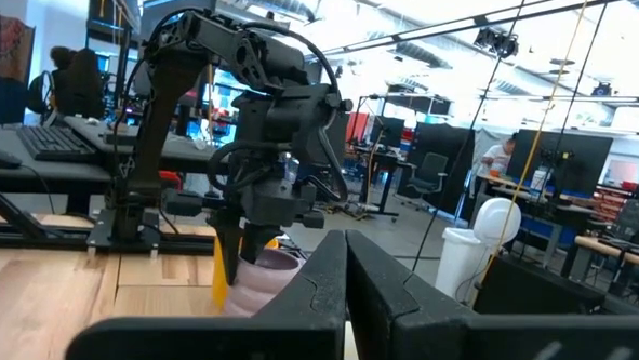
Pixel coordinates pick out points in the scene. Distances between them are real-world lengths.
Point (566, 296) and point (30, 218) are 238.6cm apart.
Out of point (30, 218) and point (10, 177), the one further from the camera is point (10, 177).
In this image, the depth of point (562, 217) is roughly 249.7cm.
From the lens, point (262, 45) is about 38.5cm away.
Looking at point (80, 163) and point (566, 296), the one further back is point (566, 296).
